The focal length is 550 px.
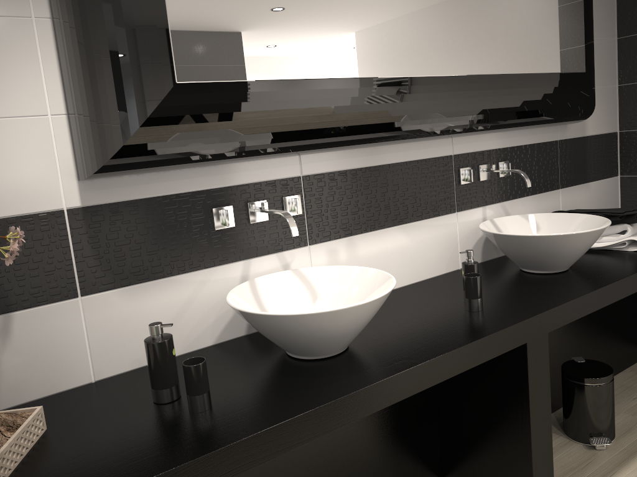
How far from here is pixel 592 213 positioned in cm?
279

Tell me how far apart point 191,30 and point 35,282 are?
88cm

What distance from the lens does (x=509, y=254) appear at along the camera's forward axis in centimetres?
248

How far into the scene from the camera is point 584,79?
2739mm

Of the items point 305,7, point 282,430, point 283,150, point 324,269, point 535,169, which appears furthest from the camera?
point 535,169

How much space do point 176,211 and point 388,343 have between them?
0.84 meters

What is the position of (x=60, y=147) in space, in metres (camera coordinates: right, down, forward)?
(-0.78, -0.22, 1.66)

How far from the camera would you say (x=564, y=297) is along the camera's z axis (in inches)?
83.5

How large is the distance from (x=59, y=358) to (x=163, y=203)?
0.57 metres

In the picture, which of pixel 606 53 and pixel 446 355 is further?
pixel 606 53

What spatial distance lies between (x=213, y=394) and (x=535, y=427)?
1200 millimetres

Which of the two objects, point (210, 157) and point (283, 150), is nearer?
point (210, 157)

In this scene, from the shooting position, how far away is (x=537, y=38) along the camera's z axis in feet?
8.20

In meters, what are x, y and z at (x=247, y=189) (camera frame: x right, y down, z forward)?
(-0.26, -0.11, 2.02)

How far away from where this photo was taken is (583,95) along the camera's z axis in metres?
2.77

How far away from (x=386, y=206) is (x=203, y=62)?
1.08 m

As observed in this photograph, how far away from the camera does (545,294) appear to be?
7.13 ft

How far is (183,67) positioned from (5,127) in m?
0.53

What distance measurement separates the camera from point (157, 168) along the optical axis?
171cm

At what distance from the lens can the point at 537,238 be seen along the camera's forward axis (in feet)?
7.50

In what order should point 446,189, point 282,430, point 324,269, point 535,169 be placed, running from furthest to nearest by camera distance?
point 535,169, point 446,189, point 324,269, point 282,430

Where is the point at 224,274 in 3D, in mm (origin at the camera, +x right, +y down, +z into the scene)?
(-339, 194, 1985)

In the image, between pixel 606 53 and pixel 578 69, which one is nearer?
pixel 578 69
